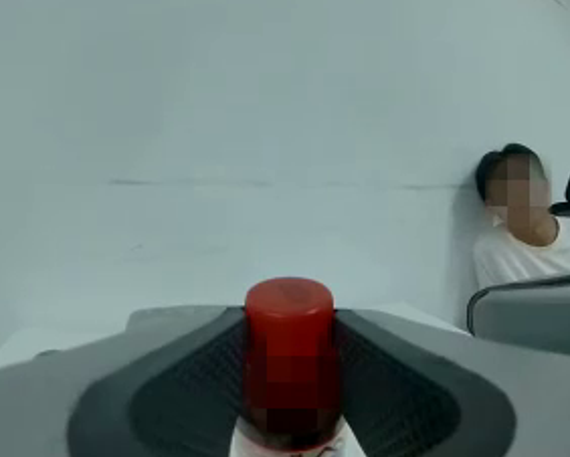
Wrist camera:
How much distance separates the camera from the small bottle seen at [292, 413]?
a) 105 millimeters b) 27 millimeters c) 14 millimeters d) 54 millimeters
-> a
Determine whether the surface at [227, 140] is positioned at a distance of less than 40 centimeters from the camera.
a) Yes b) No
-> b
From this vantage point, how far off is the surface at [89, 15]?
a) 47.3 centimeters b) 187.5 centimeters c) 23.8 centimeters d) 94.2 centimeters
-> a
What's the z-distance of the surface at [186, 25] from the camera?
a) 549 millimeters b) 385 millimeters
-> a
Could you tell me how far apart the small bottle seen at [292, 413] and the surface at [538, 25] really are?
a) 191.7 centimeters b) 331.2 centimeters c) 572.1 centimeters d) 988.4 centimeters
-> a
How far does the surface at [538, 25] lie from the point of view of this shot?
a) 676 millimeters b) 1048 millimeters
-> b
